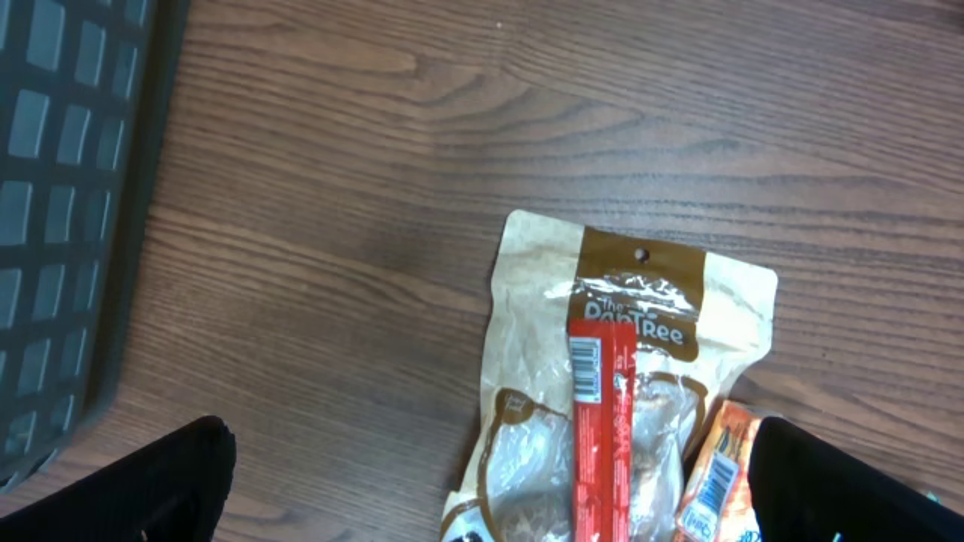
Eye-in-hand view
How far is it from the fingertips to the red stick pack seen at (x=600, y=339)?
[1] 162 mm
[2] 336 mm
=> [1] 162 mm
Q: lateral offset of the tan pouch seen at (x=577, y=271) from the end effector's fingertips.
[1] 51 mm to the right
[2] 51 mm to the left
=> [1] 51 mm to the right
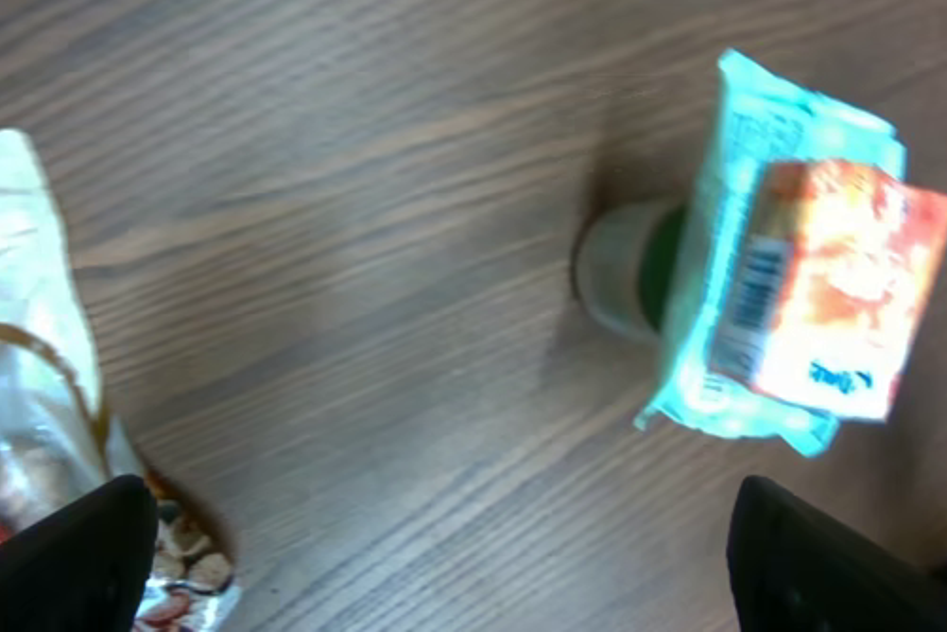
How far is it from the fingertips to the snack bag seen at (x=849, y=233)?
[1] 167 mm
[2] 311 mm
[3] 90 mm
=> [1] 167 mm
